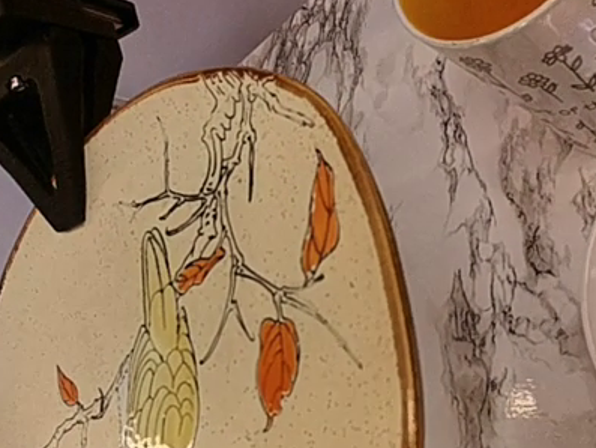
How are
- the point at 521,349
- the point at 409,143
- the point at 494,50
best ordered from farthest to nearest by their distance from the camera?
1. the point at 409,143
2. the point at 521,349
3. the point at 494,50

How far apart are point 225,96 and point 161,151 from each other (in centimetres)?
3.3

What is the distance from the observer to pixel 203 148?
0.16 meters

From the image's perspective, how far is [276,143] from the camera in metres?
0.14

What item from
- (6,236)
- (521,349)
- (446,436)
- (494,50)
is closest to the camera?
(494,50)

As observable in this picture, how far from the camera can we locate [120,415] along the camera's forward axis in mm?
153

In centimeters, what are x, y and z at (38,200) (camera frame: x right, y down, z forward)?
(-10.7, -1.2, 19.2)

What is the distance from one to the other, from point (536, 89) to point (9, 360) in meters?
0.23

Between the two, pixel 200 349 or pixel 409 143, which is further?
pixel 409 143

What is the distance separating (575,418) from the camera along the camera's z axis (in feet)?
0.64

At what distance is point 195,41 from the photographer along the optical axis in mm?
587

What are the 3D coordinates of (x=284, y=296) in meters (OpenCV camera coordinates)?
(-0.003, 0.018, 0.126)

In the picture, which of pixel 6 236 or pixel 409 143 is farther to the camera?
pixel 6 236

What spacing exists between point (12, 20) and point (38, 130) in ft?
0.19

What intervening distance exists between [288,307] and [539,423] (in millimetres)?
162

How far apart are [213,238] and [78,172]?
76mm

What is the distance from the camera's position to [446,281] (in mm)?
277

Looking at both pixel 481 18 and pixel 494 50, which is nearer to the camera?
pixel 494 50

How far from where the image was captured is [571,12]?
119 mm

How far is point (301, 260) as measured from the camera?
0.411 feet

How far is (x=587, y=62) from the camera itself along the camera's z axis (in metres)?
0.14

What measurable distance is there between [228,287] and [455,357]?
168mm

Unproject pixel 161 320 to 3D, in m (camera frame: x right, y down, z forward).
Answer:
(-0.044, 0.030, 0.155)
